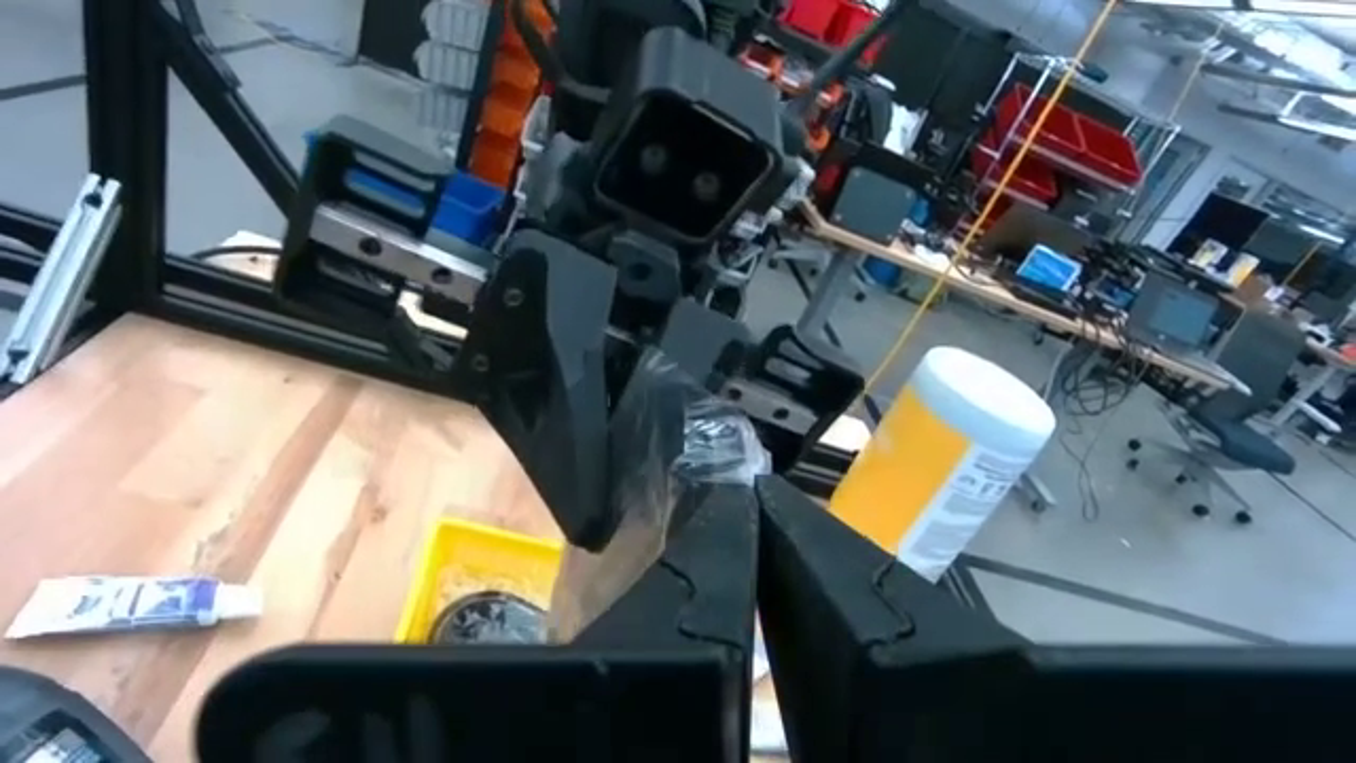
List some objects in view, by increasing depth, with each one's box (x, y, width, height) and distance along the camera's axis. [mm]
1. yellow plastic container: [396, 519, 168, 125], 417 mm
2. yellow bottle with white lid: [831, 348, 226, 233], 486 mm
3. computer monitor: [1017, 244, 66, 48], 2574 mm
4. computer monitor: [975, 203, 120, 60], 2728 mm
5. computer monitor: [1125, 271, 93, 81], 2733 mm
6. office chair: [1127, 309, 178, 215], 3412 mm
7. computer monitor: [1242, 218, 72, 60], 4421 mm
8. computer monitor: [1170, 193, 99, 63], 4487 mm
9. red plastic bin: [1078, 114, 64, 73], 4596 mm
10. red plastic bin: [998, 83, 89, 78], 4598 mm
11. red plastic bin: [970, 131, 89, 72], 4750 mm

